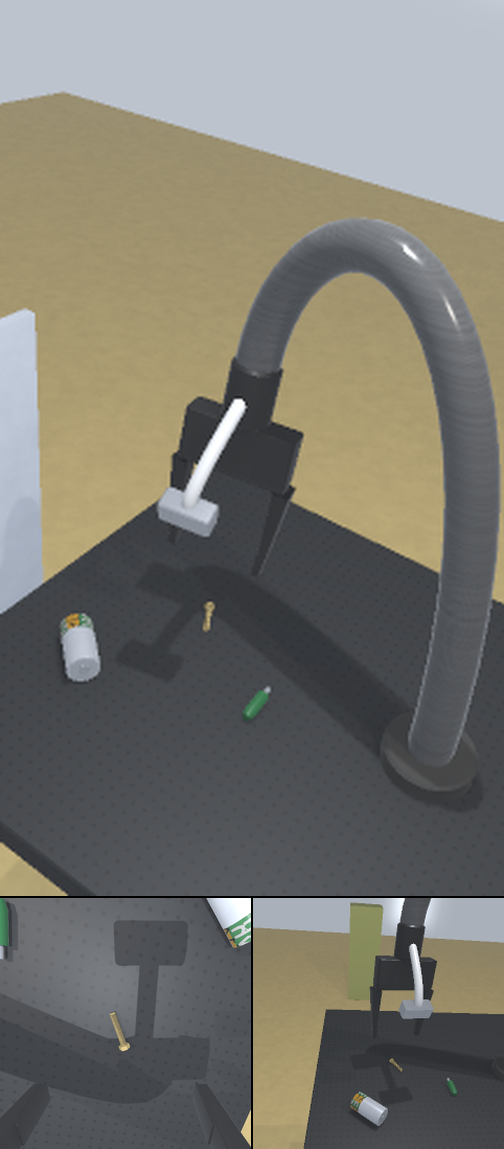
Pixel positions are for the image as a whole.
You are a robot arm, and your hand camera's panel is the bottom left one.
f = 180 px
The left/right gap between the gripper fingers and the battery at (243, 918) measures 9cm right.
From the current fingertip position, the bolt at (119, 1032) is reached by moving 1cm left, 1cm up and 7cm forward.
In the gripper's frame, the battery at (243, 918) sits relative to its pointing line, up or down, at 10cm up.
